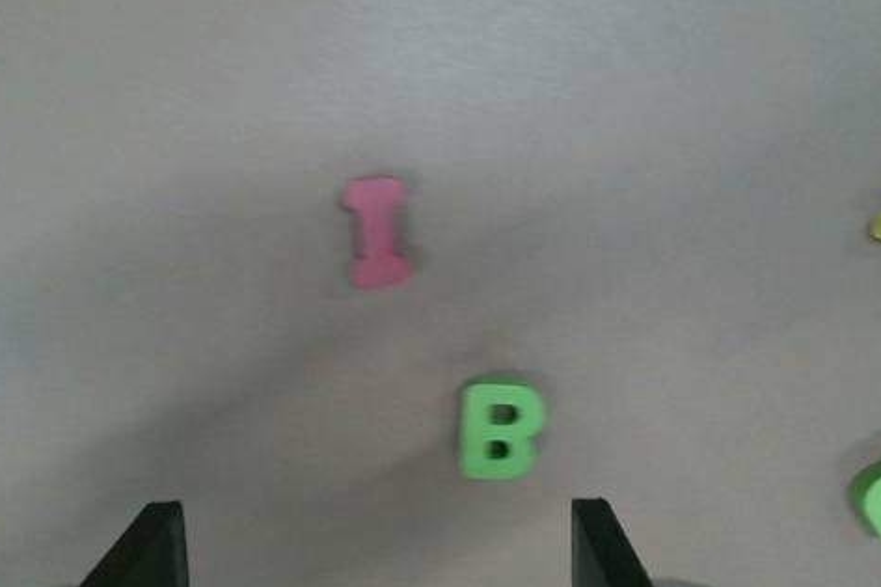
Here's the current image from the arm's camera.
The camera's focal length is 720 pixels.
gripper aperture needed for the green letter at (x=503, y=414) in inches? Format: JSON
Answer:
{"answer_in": 0.9}
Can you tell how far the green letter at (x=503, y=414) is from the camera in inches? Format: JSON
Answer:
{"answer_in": 9.0}
